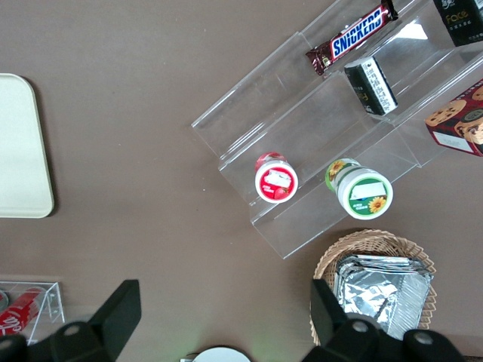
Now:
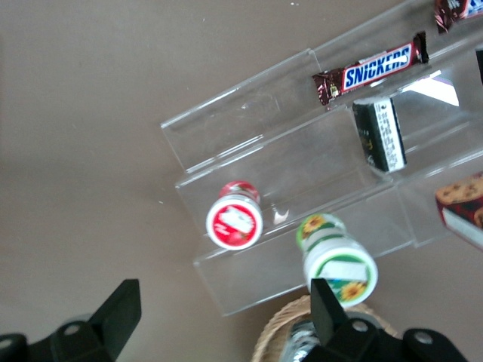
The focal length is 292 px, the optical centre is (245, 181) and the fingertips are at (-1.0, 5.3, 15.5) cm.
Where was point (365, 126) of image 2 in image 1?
[358, 83]
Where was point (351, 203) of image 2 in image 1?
[360, 146]
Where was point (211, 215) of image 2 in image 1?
[258, 180]
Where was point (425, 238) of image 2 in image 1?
[426, 160]
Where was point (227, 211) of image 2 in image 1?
[269, 174]
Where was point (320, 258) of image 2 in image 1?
[348, 186]
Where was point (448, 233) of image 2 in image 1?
[442, 150]
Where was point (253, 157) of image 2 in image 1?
[275, 131]
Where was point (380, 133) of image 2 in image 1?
[371, 85]
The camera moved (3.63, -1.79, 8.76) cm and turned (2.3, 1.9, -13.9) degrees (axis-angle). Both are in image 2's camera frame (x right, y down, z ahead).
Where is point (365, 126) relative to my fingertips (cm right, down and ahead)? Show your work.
Match in image 1: (358, 83)
Lens distortion: small
Corrected for the turn = (358, 83) rotated by (-2.3, -1.9, 13.9) degrees = (364, 125)
Shift in x = 364 - 365 = -1 px, too small to triangulate
Depth by eye ~ 30.4 cm
Right of the camera = (x - centre x) * depth / focal length = (365 - 245) * 30.4 / 292 = 12.5 cm
Down from the camera = (y - centre y) * depth / focal length = (126 - 181) * 30.4 / 292 = -5.7 cm
Offset = (right, down, depth) - fingertips = (12.5, -5.7, 30.4) - (-1.0, 5.3, 15.5) = (13.5, -11.0, 14.9) cm
Would closing now pinch that exact spot? no
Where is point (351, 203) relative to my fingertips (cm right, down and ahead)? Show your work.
Match in image 1: (360, 146)
Lens distortion: small
Corrected for the turn = (360, 146) rotated by (-2.3, -1.9, 13.9) degrees = (352, 185)
Shift in y = 185 - 203 = -18 px
Pixels from centre = 185 - 181 = 4 px
Depth = (focal length * move down - pixels from centre * move ahead) / shift = (292 * (-1.79) - 4 * 8.76) / (-18) = (-522.68 - 35.04) / (-18) = -557.72 / (-18) = 31.0 cm
Right of the camera = (x - centre x) * depth / focal length = (351 - 245) * 31.0 / 292 = 11.3 cm
Down from the camera = (y - centre y) * depth / focal length = (203 - 181) * 31.0 / 292 = 2.3 cm
Offset = (right, down, depth) - fingertips = (11.3, 2.3, 31.0) - (-1.0, 5.3, 15.5) = (12.3, -3.0, 15.5) cm
Would closing now pinch that exact spot? no
